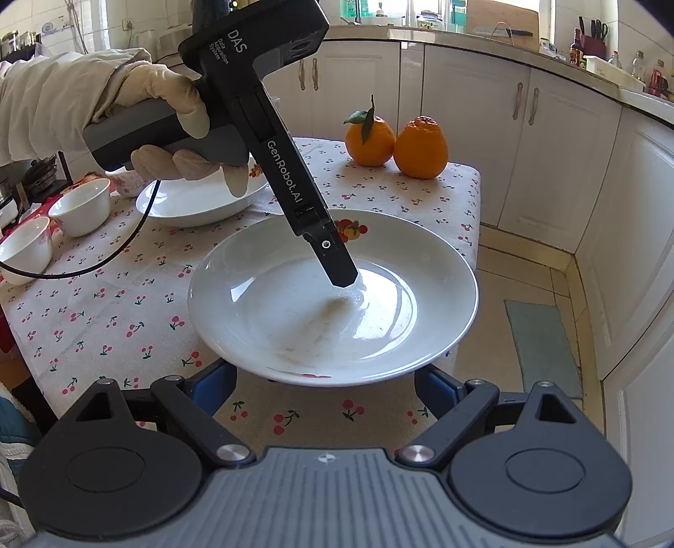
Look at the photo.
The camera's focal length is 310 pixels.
Operator: distance camera the spot at (386,55)
Answer in inches. Just the number.
Robot: 35.1
Operator: What is the distance between the camera and the spot at (246,103), in inches? Just the number.
Robot: 5.4
Operator: What is the distance between the camera and the spot at (107,240), in inches? Just the number.
Robot: 13.2
Operator: Can you tell how far the spot at (591,364) is from the camera, in inches? Just the number.
Robot: 26.9
Operator: From where the camera is, is the spot at (385,124) the more distant one compared to the spot at (170,104)?
Robot: yes
Operator: The spot at (291,154) — depth, in inches? Just the number.
Robot: 5.7
